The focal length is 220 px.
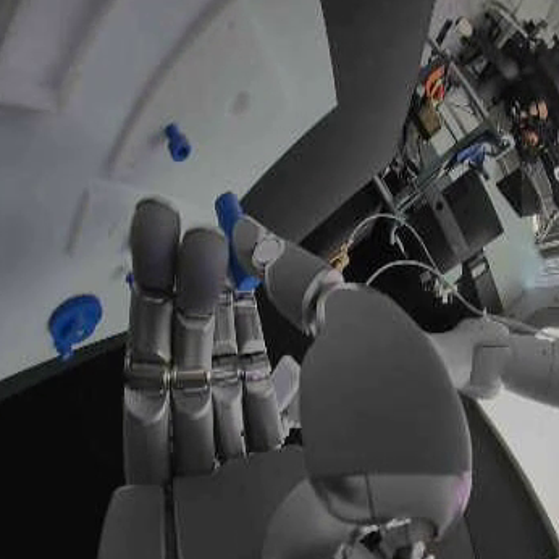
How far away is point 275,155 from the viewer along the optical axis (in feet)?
0.780

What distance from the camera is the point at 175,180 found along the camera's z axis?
0.545 ft

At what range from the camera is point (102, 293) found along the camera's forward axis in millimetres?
195

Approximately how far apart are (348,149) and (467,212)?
896 mm

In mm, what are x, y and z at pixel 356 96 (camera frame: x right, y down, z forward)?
(90, -183, 228)

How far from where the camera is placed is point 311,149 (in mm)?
277

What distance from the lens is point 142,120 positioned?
0.108 m

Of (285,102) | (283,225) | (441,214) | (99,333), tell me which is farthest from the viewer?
(441,214)

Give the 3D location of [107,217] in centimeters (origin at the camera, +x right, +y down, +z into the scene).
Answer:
(-13.2, -4.4, 13.8)

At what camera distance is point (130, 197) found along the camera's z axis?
144mm

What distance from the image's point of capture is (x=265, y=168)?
0.812 ft

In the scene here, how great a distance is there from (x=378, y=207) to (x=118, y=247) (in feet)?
4.258

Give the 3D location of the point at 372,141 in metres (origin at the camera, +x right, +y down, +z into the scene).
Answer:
(0.168, -0.210, 0.360)

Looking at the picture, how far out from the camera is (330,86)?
18.9 centimetres

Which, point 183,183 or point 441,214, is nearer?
point 183,183

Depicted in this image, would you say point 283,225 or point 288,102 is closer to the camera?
point 288,102

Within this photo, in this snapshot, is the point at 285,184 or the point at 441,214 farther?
the point at 441,214

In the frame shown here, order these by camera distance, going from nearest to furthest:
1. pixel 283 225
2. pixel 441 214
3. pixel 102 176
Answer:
pixel 102 176 → pixel 283 225 → pixel 441 214

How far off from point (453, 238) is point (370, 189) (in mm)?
466

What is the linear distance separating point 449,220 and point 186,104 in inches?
44.74

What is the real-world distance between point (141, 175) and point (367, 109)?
0.934ft

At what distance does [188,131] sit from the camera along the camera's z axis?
0.455 feet

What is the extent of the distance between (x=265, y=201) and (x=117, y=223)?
0.699 feet
